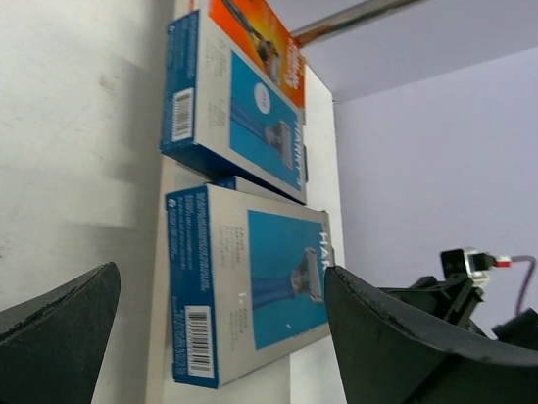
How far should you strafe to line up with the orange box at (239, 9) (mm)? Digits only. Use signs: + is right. +4
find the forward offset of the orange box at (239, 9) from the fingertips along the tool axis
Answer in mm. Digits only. 302
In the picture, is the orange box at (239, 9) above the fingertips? yes
